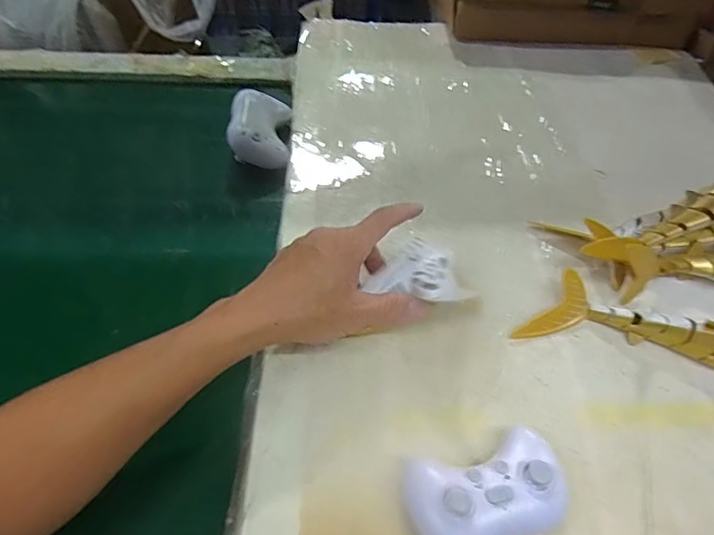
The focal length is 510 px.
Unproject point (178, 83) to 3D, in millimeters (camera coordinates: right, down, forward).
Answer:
(-247, -255, 721)

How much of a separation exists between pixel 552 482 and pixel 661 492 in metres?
0.097

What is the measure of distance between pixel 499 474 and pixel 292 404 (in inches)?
6.63

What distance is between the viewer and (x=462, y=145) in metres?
0.628

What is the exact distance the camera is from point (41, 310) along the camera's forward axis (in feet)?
3.252

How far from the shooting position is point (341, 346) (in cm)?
45.5

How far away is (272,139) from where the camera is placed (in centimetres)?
60.2

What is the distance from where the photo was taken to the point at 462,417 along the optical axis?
40.8 cm

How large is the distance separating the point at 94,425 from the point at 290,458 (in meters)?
0.137

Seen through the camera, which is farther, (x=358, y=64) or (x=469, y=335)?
(x=358, y=64)

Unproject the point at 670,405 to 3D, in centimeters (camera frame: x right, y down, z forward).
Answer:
(26.4, 11.6, 42.0)

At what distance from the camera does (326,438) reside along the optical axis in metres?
0.400

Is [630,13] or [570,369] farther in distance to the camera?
[630,13]

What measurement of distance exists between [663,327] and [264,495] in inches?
14.23

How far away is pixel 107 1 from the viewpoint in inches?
36.01

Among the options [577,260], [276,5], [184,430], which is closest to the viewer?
[184,430]

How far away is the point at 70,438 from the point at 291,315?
0.507 feet

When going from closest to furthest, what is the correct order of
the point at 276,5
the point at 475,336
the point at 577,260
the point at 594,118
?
the point at 475,336 → the point at 577,260 → the point at 594,118 → the point at 276,5

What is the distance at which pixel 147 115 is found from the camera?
692mm

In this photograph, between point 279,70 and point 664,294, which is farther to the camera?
point 279,70

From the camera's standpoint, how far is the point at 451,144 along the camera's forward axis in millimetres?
628

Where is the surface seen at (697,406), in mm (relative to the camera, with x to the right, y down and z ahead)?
(287, 117, 419)

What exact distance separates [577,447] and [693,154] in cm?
43.2
